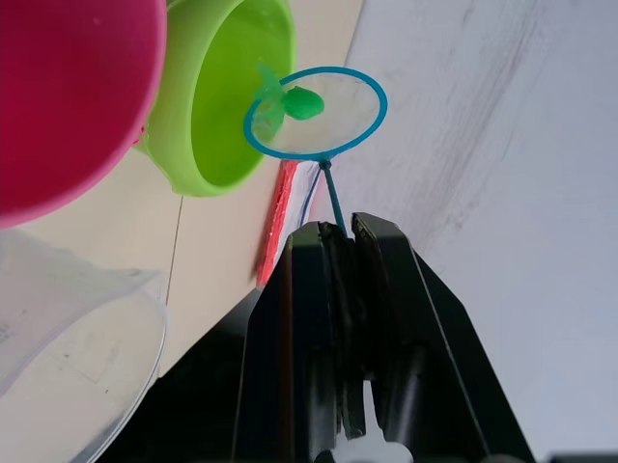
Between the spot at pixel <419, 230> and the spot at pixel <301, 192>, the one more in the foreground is the spot at pixel <301, 192>.
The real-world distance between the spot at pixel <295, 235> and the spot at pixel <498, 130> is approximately 63 cm.
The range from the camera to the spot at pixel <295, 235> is 8 cm.
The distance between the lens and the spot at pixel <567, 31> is 53 cm.
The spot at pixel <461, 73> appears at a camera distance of 60 cm.
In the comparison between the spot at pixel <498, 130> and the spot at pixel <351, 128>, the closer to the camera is the spot at pixel <351, 128>.
